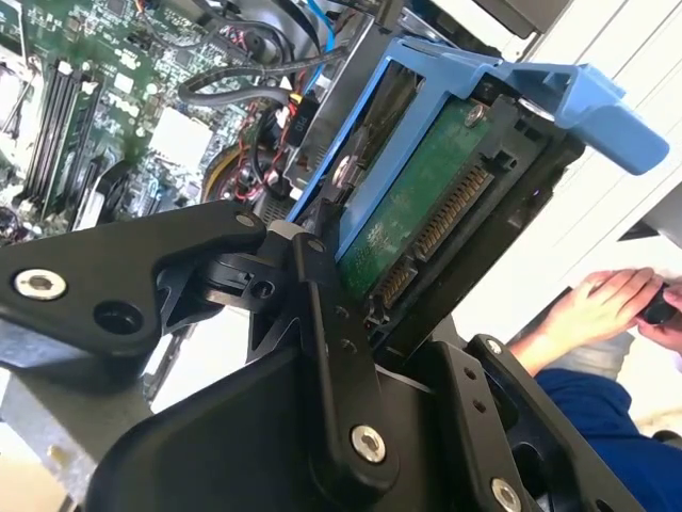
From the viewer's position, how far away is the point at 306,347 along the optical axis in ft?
0.28

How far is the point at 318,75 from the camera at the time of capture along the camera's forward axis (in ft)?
0.93

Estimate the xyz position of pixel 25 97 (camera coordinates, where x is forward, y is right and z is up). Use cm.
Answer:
(35.9, -27.0, 13.4)

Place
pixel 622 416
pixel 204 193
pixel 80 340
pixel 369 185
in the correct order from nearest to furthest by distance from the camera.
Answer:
1. pixel 80 340
2. pixel 369 185
3. pixel 204 193
4. pixel 622 416

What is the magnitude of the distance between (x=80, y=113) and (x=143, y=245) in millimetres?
344

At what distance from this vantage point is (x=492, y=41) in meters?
0.21

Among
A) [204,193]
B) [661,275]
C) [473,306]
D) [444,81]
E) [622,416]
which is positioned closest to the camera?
[444,81]

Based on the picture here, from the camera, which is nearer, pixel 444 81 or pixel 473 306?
pixel 444 81

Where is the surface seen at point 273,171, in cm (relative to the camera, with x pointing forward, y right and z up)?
(34.2, -5.3, 6.6)

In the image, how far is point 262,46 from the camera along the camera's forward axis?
0.34m

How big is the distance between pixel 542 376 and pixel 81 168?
2.825 feet

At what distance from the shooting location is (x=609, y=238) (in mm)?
463

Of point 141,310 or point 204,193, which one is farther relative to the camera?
point 204,193

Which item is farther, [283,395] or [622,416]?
[622,416]

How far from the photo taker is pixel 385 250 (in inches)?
4.47

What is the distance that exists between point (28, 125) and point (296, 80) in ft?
0.84

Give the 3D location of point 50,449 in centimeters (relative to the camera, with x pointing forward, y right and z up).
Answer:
(6.1, -4.2, -2.9)

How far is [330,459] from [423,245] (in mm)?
58

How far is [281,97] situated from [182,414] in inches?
6.12

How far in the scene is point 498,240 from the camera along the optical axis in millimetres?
96

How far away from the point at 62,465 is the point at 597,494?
0.10m

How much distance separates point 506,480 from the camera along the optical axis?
7.5 cm

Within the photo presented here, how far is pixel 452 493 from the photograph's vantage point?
7.5cm
